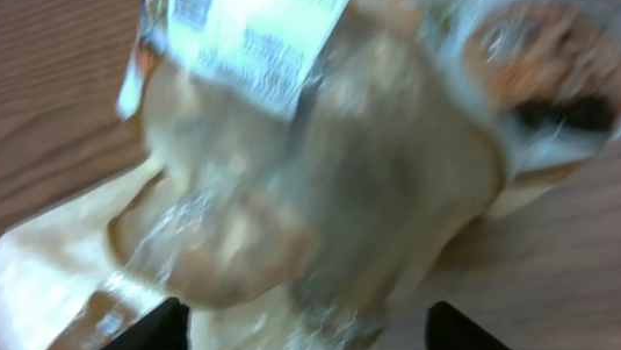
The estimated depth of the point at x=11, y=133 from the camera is 18.7cm.
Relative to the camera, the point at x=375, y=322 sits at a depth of 13.5cm.
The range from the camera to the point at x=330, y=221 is 13.7cm.
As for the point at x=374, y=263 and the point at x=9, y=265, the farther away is the point at x=9, y=265.
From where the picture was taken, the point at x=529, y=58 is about 11.8cm away.
